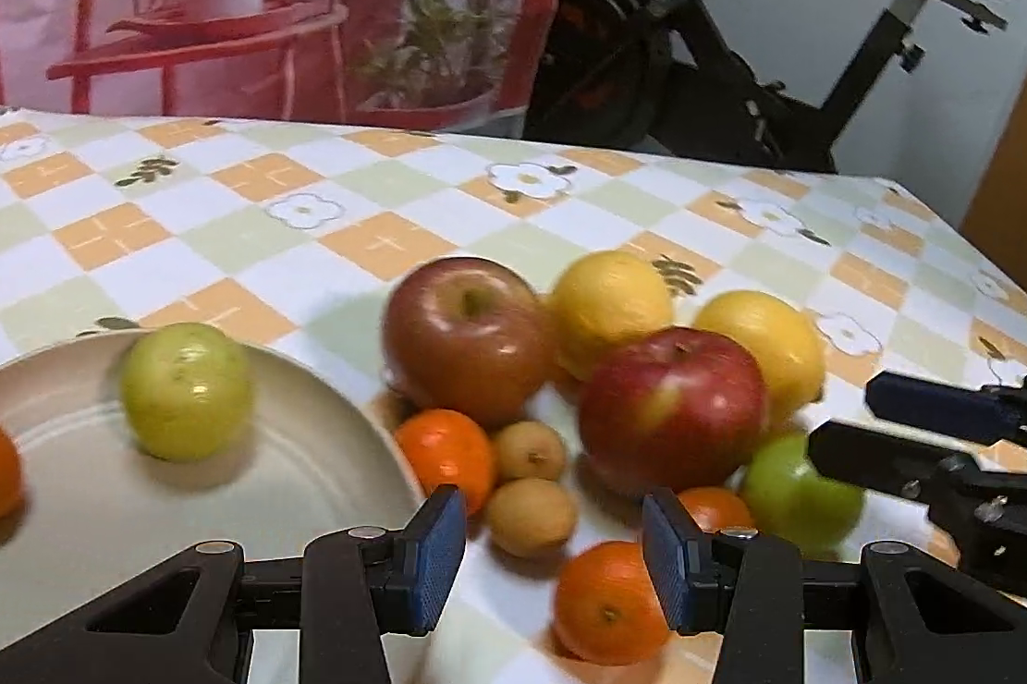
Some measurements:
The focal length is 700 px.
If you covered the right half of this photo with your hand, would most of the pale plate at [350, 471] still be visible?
yes
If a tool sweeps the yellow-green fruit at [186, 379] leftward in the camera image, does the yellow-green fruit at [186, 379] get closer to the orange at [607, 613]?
no
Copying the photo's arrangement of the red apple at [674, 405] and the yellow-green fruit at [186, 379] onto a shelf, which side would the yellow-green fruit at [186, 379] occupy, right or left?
left
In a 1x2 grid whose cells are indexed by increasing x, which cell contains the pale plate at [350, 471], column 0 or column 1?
column 0
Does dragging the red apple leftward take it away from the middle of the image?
no
